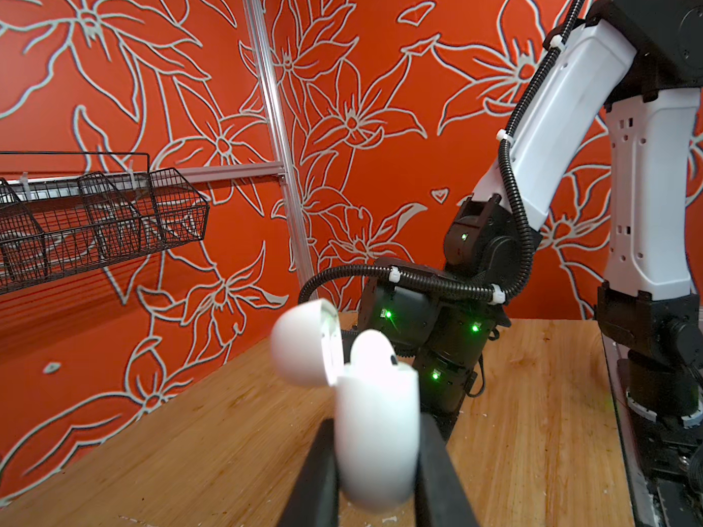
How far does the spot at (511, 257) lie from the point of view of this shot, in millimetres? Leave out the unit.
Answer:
291
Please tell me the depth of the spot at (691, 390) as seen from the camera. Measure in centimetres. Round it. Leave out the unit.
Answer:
35
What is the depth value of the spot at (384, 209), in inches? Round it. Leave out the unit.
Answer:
34
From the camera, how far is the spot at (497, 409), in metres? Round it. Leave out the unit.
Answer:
0.46
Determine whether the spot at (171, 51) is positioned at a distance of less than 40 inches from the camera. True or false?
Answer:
true
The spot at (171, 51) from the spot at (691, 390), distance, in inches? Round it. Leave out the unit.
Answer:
39
